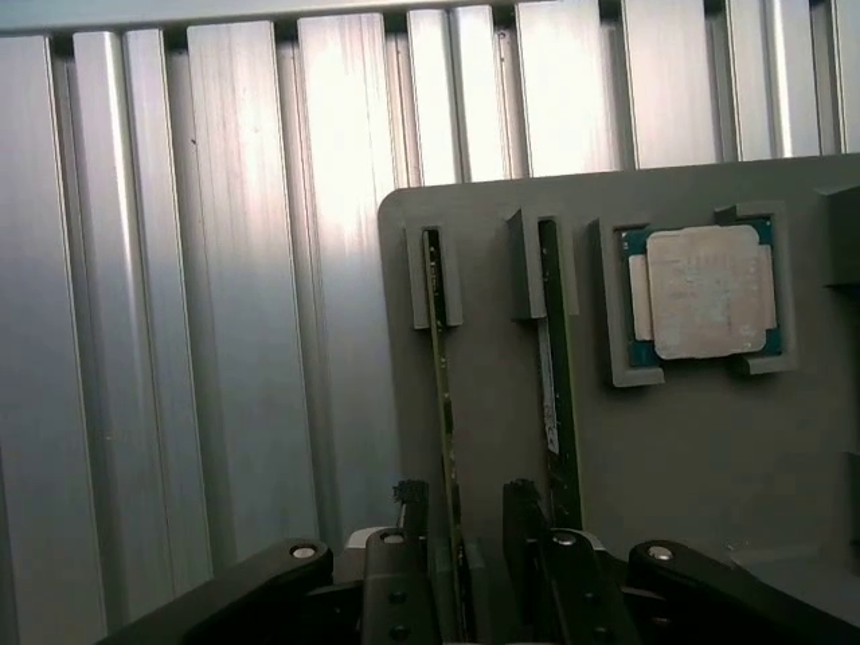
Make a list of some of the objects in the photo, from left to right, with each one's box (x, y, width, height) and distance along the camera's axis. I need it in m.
1. gray plastic tray: [379, 156, 481, 433], 0.189 m
2. green RAM module: [423, 230, 50, 410], 0.166 m
3. green RAM module: [538, 220, 45, 309], 0.167 m

